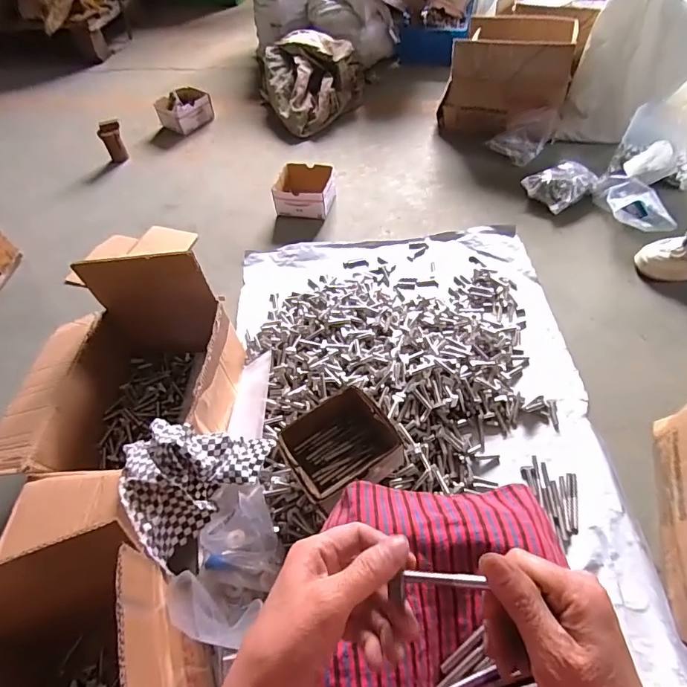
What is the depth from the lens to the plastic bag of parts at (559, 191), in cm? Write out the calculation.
Edges: (531, 199), (584, 165)
Actual span parallel to the image plane ≈ 17.3 cm
Span in the image = √((584 − 531)² + (199 − 165)²) = 63 px
Focal length ≈ 440 px
Distance = focal length × actual span / span in the image = 440 × 17.3 / 63 = 120.8 cm
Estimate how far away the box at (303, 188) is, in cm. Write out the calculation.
Edges: (271, 191), (335, 191)
Actual span parallel to the image plane ≈ 18.4 cm
Span in the image = 335 − 271 = 64 px
Distance = focal length × actual span / span in the image = 440 × 18.4 / 64 = 126.5 cm
